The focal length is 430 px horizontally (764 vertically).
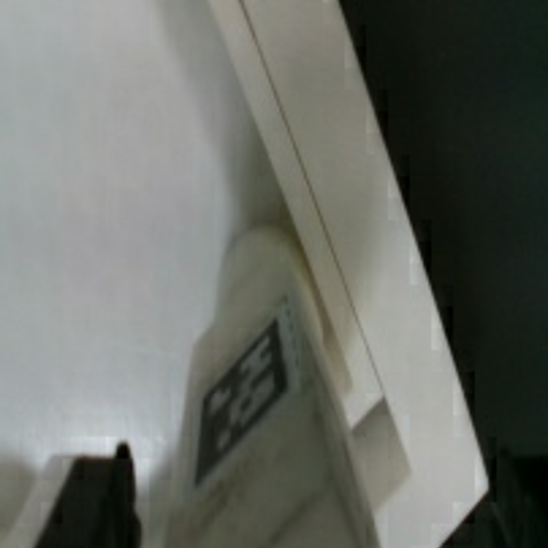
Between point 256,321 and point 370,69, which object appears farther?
point 370,69

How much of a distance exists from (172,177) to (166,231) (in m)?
0.010

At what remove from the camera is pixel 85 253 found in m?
0.141

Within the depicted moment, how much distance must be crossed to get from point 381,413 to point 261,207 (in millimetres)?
54

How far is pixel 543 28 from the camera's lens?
0.460 feet

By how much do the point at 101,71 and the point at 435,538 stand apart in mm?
133

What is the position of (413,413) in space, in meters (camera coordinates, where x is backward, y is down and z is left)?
(-0.130, 0.024, -0.043)

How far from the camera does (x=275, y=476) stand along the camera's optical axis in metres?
0.068

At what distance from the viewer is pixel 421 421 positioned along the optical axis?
131mm

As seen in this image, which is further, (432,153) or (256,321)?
(432,153)

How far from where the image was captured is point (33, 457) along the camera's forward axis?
152mm

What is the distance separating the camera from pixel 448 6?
137 millimetres

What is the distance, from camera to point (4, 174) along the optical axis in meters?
0.134

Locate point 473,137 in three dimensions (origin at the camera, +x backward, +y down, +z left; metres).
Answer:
(-0.145, -0.026, -0.068)

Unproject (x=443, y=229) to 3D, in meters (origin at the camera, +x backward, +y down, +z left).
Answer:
(-0.150, -0.009, -0.060)

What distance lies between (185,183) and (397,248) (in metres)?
0.067

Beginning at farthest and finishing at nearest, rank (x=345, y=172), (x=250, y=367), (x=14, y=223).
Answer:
(x=14, y=223)
(x=345, y=172)
(x=250, y=367)

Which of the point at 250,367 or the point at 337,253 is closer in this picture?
the point at 250,367

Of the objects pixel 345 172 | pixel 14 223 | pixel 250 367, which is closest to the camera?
pixel 250 367

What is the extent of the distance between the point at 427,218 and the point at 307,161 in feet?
0.188

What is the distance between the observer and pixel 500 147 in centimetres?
14.6

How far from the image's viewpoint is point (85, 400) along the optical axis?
150mm
